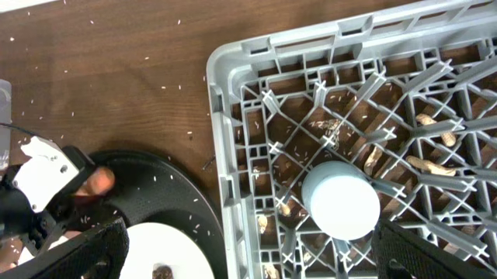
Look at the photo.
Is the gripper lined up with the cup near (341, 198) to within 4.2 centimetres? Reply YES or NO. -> NO
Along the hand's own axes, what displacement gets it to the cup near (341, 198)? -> right by 8.0 centimetres / down by 6.4 centimetres / forward by 10.3 centimetres
